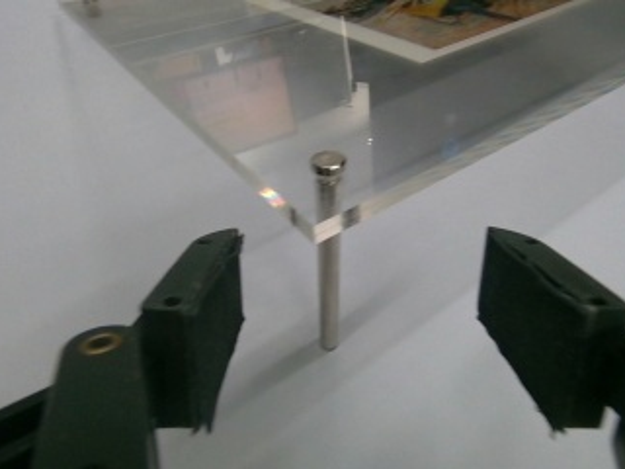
[request] Tell which is farther away: the spot at (340,337) or the spot at (92,169).
[reply] the spot at (92,169)
[request] Taking 0.09 meters as the threshold, is the corner pin @ (329,258) beyond it from the camera? (yes/no)
[reply] yes
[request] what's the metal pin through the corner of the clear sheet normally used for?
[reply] holding up the sheet
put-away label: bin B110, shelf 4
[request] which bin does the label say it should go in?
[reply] it should go in bin B110.
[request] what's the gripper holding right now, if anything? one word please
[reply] nothing
[request] Is the spot at (301,237) at less than 0.07 meters from the camera? (yes/no)
[reply] no
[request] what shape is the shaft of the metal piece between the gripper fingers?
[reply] it's a thin, straight cylinder.
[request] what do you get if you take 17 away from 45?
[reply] 45 minus 17 is 28.
[request] Where along the depth axis is the spot at (569,178), counting from the camera?
[reply] 0.200 meters
